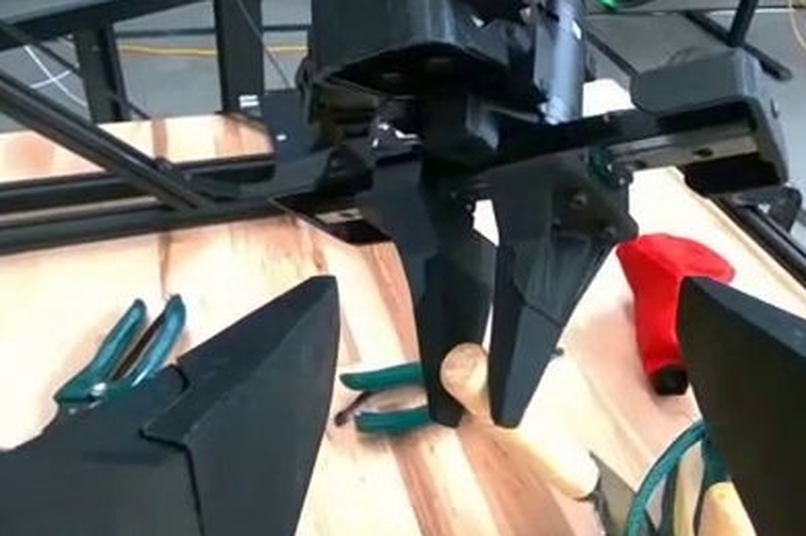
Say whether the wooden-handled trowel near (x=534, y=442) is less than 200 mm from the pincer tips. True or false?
true
